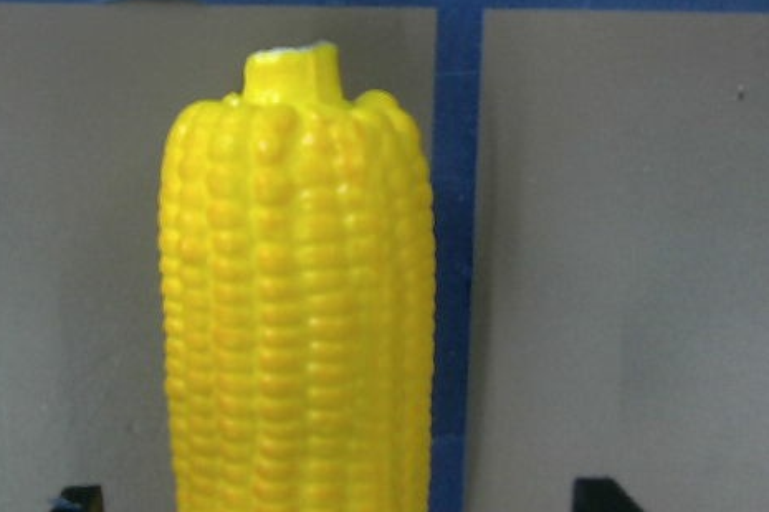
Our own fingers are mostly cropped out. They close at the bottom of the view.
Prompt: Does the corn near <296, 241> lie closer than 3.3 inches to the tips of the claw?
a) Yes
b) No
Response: a) Yes

